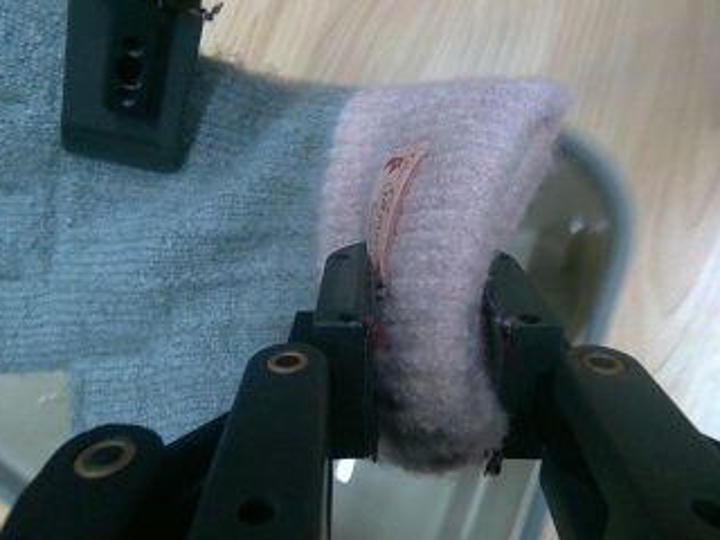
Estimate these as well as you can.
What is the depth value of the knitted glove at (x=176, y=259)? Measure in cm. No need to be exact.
About 13 cm
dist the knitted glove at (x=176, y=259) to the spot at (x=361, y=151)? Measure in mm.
About 56 mm
